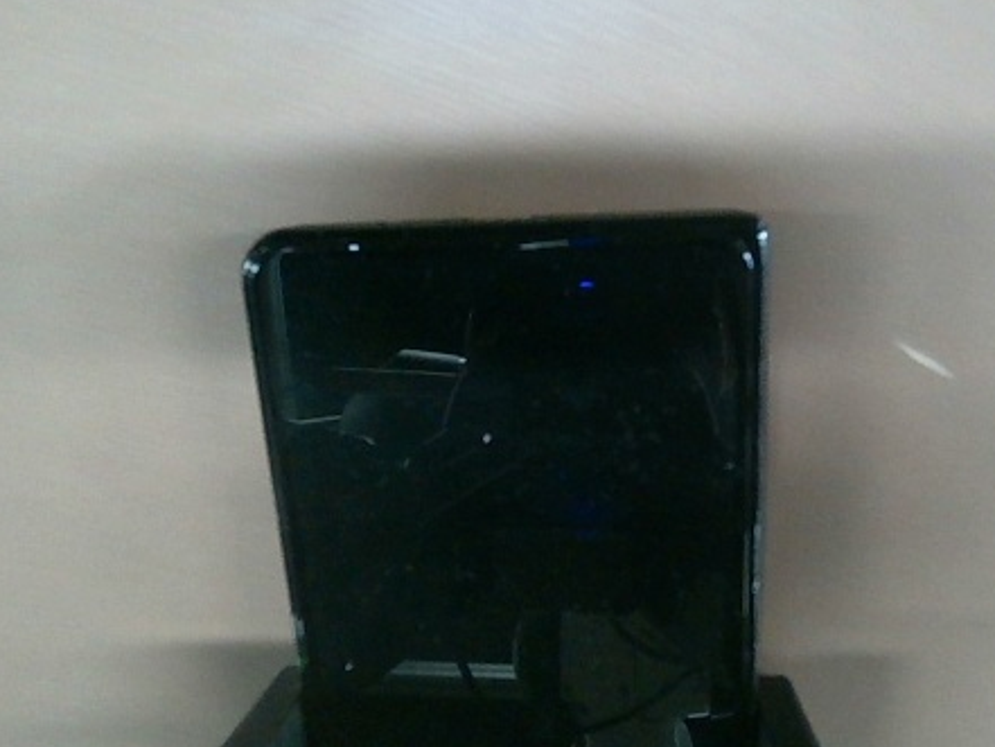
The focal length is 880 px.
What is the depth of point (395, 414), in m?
0.117
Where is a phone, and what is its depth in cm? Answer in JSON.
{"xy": [513, 407], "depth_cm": 11.6}
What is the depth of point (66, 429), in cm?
14.3
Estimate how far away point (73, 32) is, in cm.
12.6
